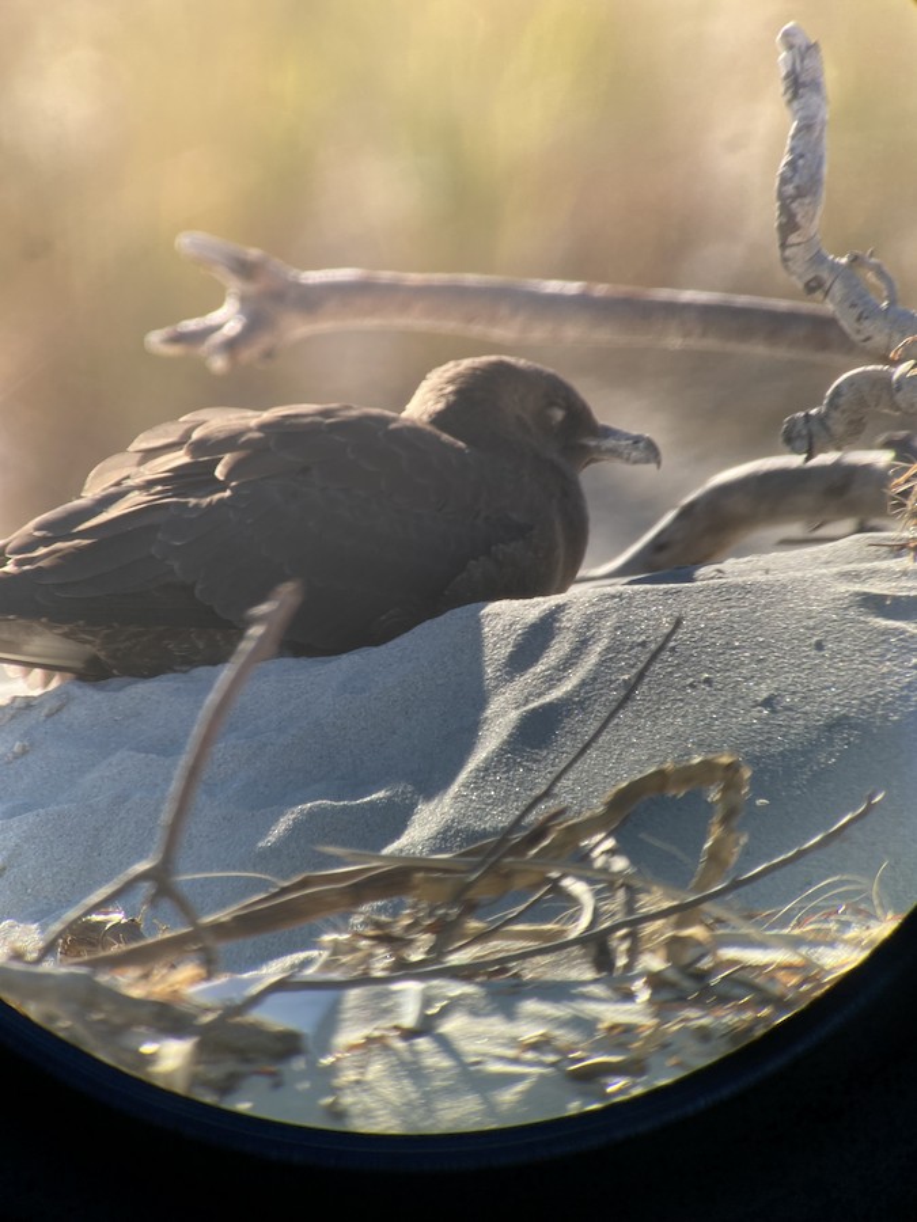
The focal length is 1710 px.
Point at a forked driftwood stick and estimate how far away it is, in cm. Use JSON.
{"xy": [473, 310], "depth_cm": 72.0}
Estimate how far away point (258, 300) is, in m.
0.694
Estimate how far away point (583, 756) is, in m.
0.703
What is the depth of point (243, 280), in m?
0.689
